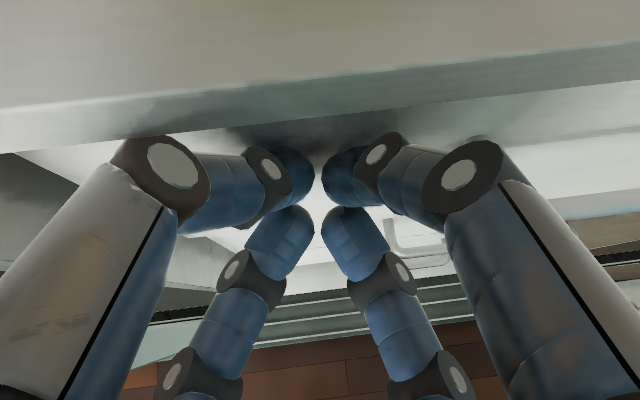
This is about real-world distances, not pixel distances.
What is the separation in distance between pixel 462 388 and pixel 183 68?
0.418 ft

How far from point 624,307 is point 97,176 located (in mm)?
93

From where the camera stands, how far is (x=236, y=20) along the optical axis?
8.0cm

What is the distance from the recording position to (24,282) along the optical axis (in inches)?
2.40

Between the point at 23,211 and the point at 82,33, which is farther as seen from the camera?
the point at 23,211

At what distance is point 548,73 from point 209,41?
6.7 centimetres

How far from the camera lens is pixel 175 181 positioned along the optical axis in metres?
0.09

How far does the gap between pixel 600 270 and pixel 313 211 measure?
21.9 cm

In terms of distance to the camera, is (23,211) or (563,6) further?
(23,211)

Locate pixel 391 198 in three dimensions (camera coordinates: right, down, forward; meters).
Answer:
(0.021, 0.000, 0.123)

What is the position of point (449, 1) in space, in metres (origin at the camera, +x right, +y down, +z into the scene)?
(0.024, -0.037, 0.081)

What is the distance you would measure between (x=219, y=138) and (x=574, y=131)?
15.0 centimetres

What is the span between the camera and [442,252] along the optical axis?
393 millimetres

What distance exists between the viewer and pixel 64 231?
71 mm

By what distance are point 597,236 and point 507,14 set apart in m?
0.75

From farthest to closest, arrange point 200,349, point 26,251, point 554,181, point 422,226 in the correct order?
point 422,226
point 554,181
point 200,349
point 26,251

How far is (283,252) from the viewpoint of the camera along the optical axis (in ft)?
0.54

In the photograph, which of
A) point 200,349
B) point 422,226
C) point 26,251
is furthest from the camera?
point 422,226

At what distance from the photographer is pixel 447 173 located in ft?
0.33

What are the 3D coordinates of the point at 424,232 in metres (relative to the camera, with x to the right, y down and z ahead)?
(0.130, 0.040, 0.535)

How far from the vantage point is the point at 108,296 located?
6.5 centimetres

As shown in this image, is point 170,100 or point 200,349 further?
point 200,349

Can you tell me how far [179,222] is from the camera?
98 mm
